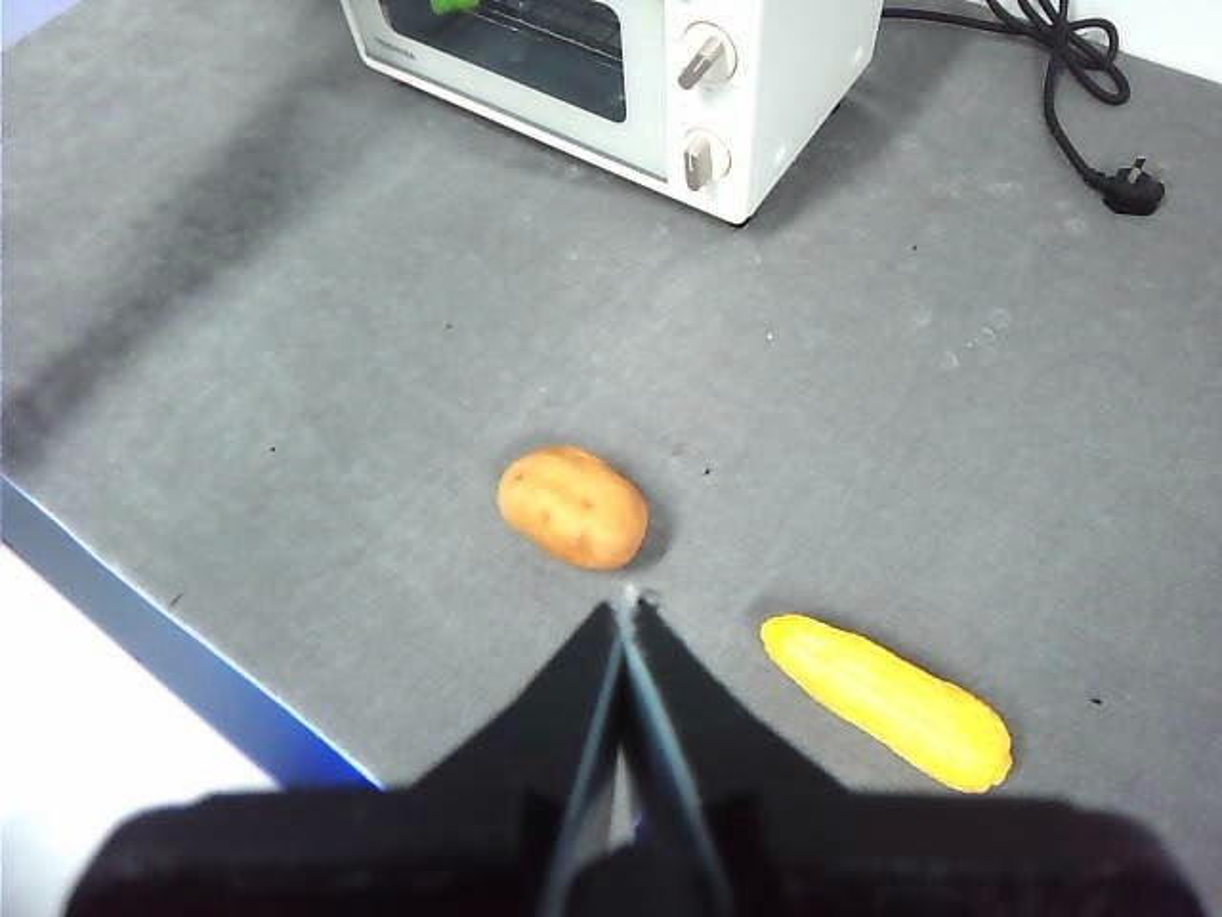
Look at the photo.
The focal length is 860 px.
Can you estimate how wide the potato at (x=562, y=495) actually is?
approximately 2.3 inches
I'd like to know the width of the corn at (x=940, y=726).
approximately 1.6 inches
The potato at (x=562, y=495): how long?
approximately 3.5 inches
